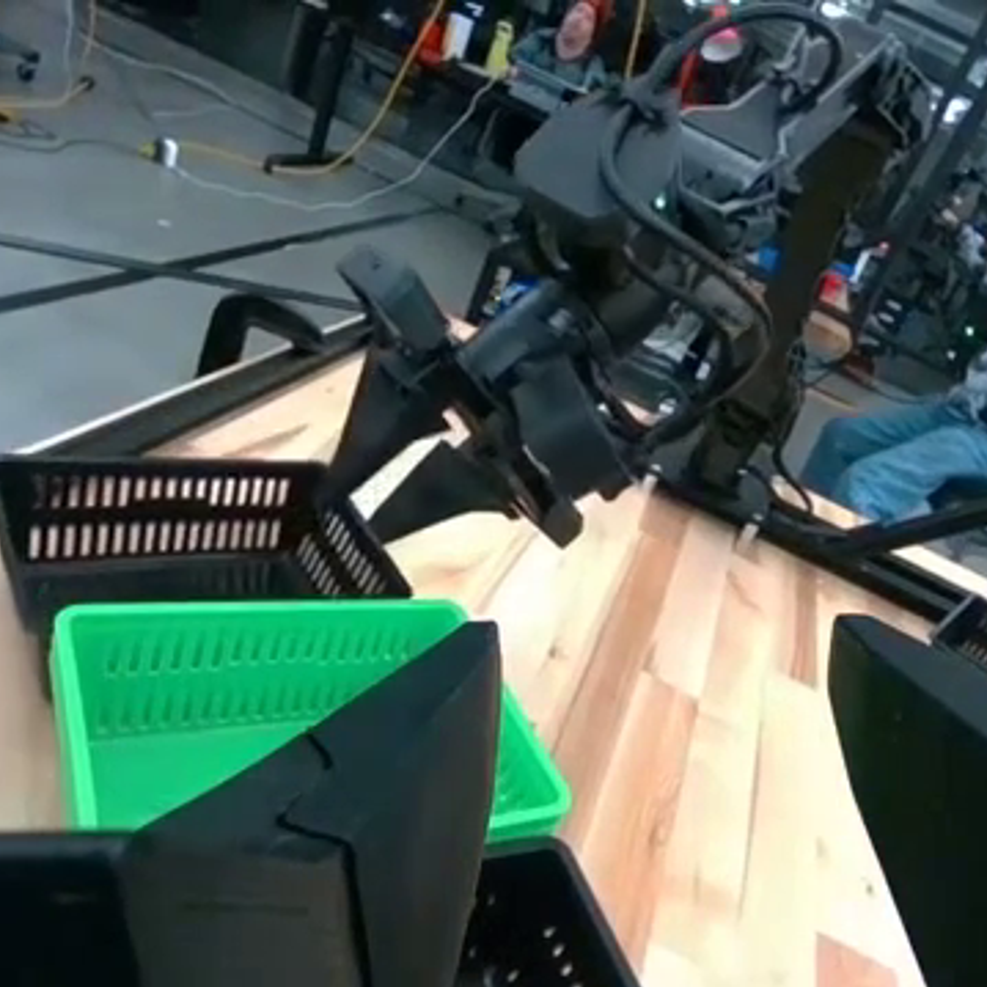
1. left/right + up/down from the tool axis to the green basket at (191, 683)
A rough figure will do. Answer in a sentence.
Move 0.16 metres to the left and 0.12 metres down to align with the green basket.
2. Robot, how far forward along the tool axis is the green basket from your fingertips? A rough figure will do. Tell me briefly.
Approximately 0.19 metres.
